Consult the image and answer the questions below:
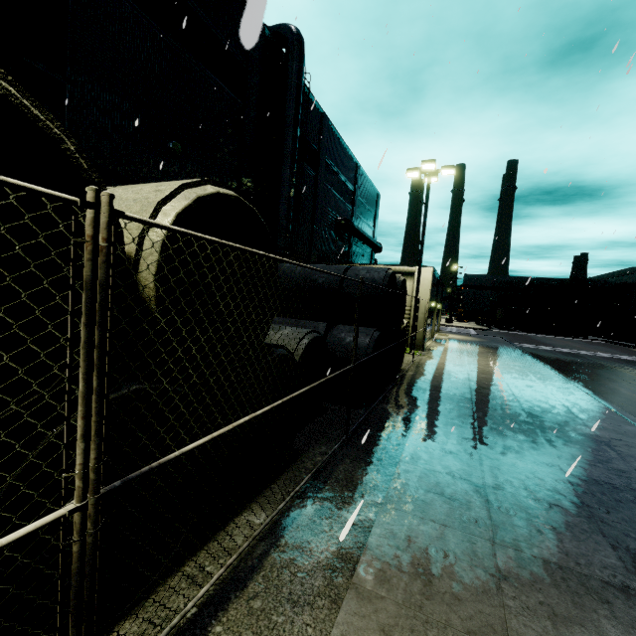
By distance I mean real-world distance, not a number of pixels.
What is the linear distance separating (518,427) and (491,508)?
3.78 metres

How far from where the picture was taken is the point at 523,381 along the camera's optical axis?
12.3 meters

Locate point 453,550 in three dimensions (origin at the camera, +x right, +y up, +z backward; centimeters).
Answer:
(143, -245, -336)

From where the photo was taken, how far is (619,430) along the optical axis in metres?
7.56

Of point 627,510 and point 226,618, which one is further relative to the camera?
point 627,510

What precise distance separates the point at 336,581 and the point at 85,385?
293 cm

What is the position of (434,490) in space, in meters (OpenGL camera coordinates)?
(1.62, -2.40, -4.42)

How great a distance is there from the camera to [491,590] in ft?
9.53

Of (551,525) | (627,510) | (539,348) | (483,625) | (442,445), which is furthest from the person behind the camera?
(539,348)

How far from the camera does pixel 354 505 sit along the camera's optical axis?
421cm

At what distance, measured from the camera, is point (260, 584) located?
2.93 meters

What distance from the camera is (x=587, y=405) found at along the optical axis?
31.3 ft

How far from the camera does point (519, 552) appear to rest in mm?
3410

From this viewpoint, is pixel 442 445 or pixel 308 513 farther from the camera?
pixel 442 445

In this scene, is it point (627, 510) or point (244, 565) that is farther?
point (627, 510)

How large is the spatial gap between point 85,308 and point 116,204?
1.55 metres

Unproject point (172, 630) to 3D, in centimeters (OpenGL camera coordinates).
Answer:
(-113, -243, -247)

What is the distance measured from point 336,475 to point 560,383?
12.1 metres

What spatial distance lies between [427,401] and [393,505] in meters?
4.93

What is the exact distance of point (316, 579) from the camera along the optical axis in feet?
10.00

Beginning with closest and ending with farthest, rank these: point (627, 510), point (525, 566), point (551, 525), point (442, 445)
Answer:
point (525, 566)
point (551, 525)
point (627, 510)
point (442, 445)

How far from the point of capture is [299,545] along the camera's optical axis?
3445 millimetres

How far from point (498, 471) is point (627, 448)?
373 centimetres
